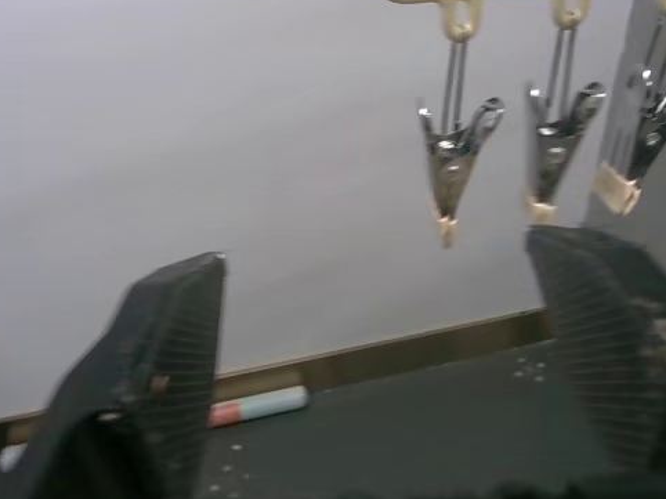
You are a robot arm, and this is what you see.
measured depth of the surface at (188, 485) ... 8.3cm.
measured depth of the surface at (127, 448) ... 7.5cm.
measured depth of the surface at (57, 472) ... 7.0cm.
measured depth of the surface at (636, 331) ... 7.1cm.
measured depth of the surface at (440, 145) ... 22.0cm.
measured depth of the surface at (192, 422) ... 8.5cm.
